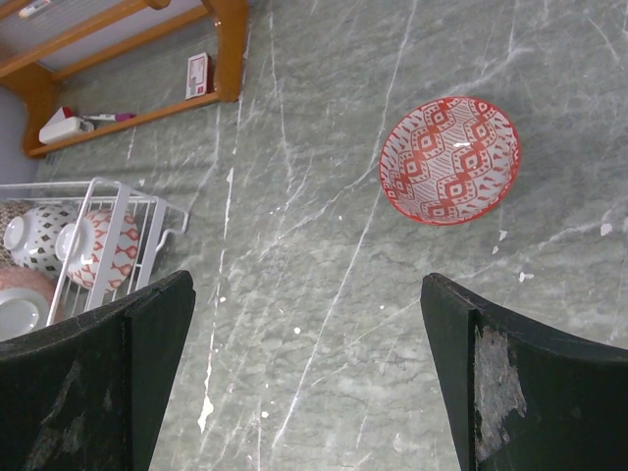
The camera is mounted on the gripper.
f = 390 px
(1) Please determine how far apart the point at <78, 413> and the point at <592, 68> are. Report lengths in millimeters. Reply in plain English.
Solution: As the crow flies, the point at <78, 413> to the point at <592, 68> is 446 millimeters.
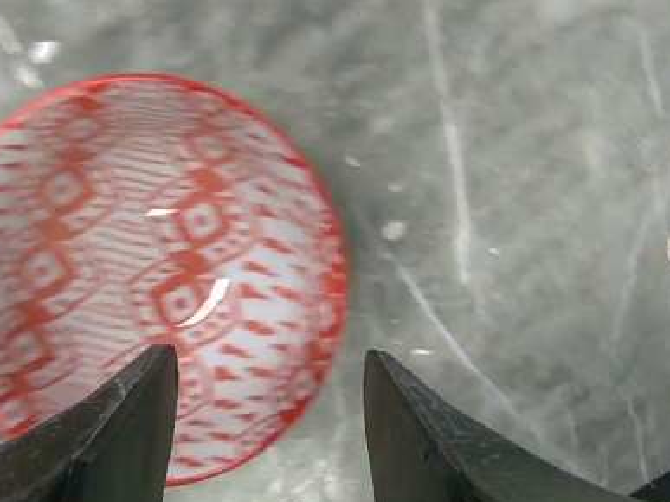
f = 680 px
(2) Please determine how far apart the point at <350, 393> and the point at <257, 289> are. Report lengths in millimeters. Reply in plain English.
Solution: As the crow flies, the point at <350, 393> to the point at <257, 289> is 55 millimeters.
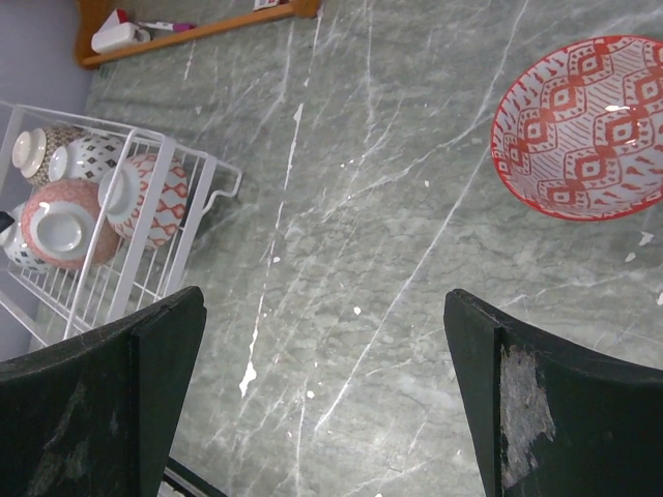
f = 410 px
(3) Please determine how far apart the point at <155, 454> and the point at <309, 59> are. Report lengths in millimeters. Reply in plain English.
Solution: As the crow flies, the point at <155, 454> to the point at <309, 59> is 439 millimeters.
